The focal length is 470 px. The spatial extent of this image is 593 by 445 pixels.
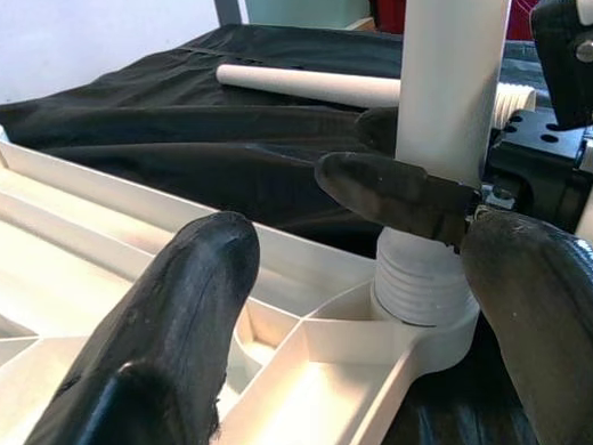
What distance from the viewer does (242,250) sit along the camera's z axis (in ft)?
0.293

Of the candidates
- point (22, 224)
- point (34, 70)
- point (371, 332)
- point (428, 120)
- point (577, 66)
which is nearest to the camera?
point (577, 66)

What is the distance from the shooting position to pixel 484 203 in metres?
0.157

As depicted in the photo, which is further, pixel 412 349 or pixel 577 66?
pixel 412 349

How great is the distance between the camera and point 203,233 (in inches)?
3.27

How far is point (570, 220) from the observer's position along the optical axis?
0.146m

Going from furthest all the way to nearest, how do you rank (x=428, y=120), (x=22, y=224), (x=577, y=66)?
(x=22, y=224), (x=428, y=120), (x=577, y=66)

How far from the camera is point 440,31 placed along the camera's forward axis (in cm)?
14.9

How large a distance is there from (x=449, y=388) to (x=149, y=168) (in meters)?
0.289

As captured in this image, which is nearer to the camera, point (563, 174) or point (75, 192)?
point (563, 174)

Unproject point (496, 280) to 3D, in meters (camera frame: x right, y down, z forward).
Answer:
(0.037, 0.011, 0.084)

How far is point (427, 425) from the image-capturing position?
0.687ft

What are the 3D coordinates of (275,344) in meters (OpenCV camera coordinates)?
(-0.010, 0.061, 0.238)

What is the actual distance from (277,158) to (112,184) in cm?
12.0

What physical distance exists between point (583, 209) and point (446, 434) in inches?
4.68

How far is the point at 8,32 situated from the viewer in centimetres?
60.8

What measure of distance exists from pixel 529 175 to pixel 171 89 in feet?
1.549

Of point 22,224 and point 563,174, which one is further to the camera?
point 22,224

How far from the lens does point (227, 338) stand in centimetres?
8.3

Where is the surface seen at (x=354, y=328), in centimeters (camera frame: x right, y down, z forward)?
(2.7, 4.9, 21.7)

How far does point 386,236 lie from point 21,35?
63.1 cm

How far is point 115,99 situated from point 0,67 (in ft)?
0.660

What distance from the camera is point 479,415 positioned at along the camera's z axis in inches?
8.22
